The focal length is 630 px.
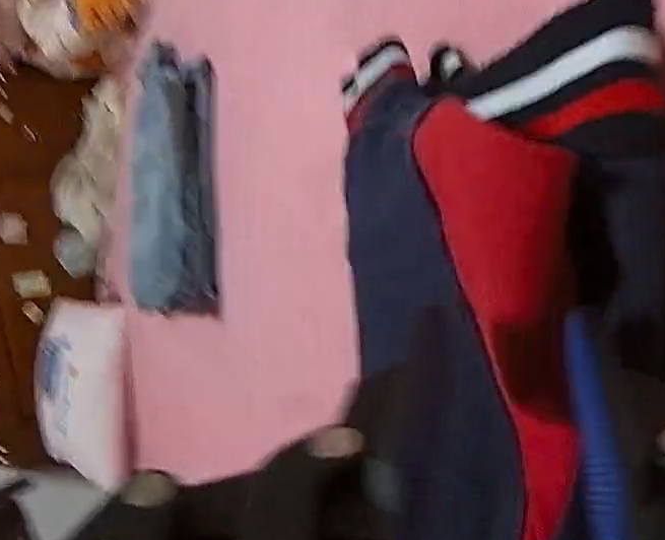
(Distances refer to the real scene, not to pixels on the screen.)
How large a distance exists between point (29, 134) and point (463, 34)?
1.577 m

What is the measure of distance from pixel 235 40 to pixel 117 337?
2.612 ft

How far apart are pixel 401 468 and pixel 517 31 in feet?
0.618

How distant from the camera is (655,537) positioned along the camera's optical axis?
60mm

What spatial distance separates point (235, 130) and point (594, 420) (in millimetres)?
495

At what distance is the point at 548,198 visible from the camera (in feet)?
0.417

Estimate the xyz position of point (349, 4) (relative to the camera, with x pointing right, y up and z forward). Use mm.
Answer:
(5, 154, 344)

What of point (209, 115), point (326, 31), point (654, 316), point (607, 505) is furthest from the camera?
point (209, 115)

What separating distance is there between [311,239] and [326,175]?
0.140 feet

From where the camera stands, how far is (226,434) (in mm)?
592

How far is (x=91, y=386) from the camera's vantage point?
3.824 feet

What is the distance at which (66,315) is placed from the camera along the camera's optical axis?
4.261 feet

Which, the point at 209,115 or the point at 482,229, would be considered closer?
the point at 482,229

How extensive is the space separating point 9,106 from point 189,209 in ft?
4.008

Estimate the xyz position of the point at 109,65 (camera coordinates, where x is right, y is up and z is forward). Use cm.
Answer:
(-59.2, 47.9, 145.9)

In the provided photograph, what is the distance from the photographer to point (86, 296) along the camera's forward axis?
1.565 meters

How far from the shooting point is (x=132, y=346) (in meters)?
1.123

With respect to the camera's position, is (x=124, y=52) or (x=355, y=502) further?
(x=124, y=52)

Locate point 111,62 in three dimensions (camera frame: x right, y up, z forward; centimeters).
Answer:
(-58.3, 48.2, 144.6)

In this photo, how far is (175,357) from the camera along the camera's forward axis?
78.2 cm

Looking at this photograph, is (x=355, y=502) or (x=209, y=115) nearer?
(x=355, y=502)

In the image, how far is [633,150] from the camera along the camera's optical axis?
0.408 feet

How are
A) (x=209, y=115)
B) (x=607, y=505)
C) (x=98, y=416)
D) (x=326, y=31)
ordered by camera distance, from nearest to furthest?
1. (x=607, y=505)
2. (x=326, y=31)
3. (x=209, y=115)
4. (x=98, y=416)
